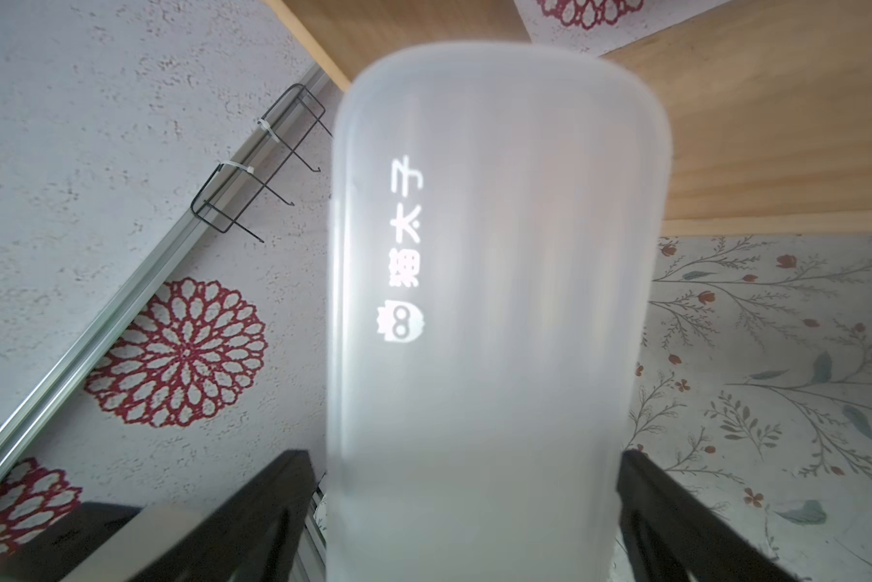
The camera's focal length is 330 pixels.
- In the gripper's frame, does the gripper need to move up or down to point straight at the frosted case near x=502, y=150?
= up
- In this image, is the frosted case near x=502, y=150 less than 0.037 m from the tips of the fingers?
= no
